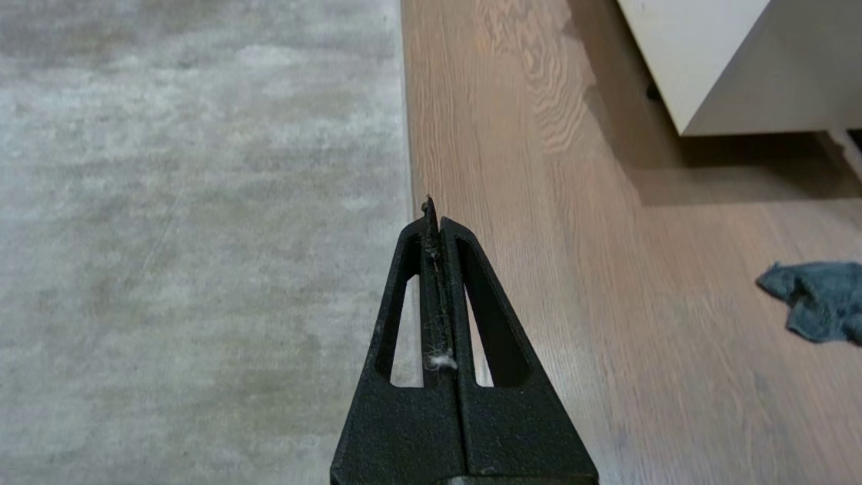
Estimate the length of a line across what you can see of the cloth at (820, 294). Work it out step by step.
Physical size ≈ 13.0 cm
Edge pixels: (820, 261), (820, 342)
Size in the image = 342 - 261 = 81 px
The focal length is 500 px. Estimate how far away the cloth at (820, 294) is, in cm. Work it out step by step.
Depth = focal length × physical size / size in the image = 500 × 13.0 / 81 = 80.2 cm
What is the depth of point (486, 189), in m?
0.937
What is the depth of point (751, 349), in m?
0.771
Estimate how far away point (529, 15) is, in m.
1.210
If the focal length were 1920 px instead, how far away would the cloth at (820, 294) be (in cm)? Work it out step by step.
Depth = focal length × physical size / size in the image = 1920 × 13.0 / 81 = 308.1 cm
